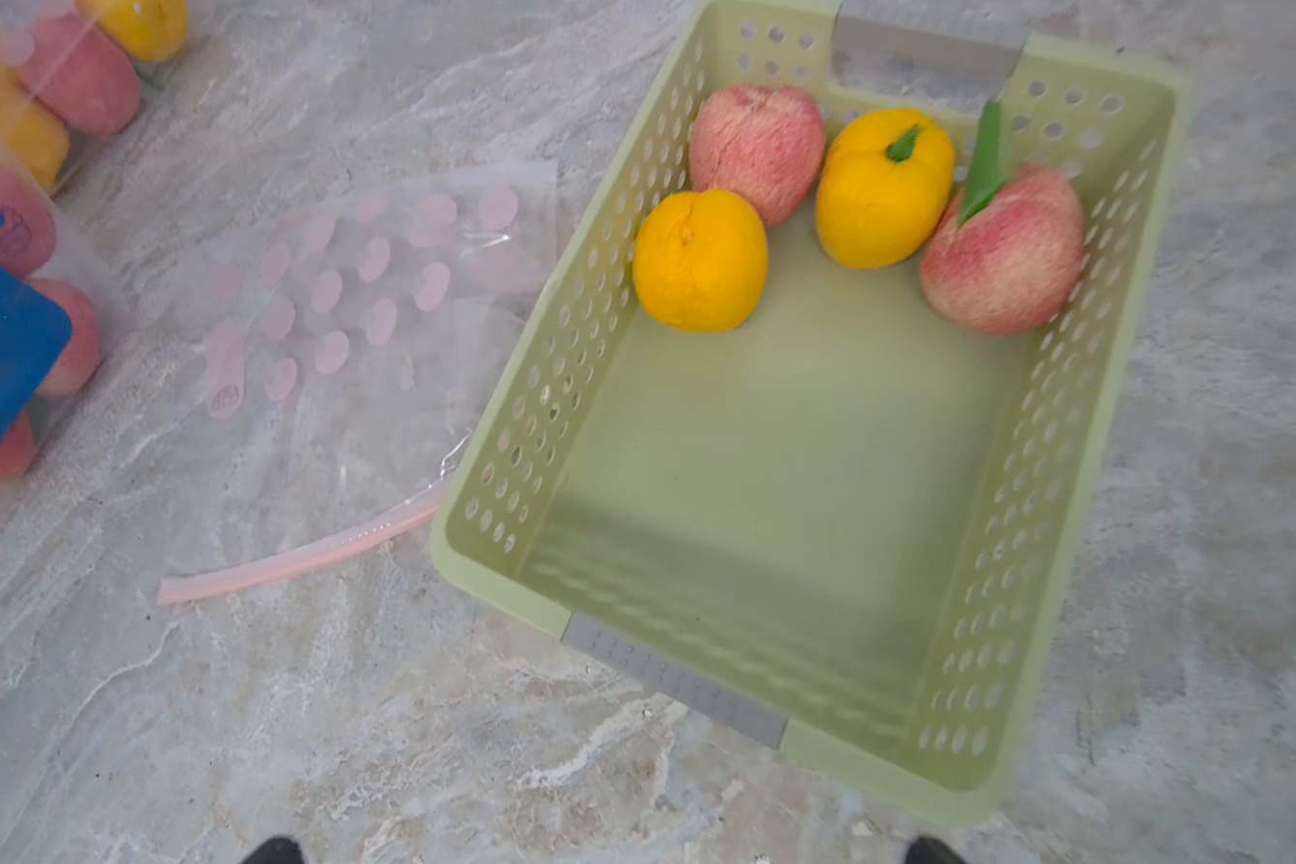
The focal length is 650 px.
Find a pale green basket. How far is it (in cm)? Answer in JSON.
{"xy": [484, 488], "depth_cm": 27.3}
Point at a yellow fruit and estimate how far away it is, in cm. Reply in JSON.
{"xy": [886, 186], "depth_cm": 31.0}
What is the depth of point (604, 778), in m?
0.30
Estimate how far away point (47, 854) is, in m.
0.32
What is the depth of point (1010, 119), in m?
0.30
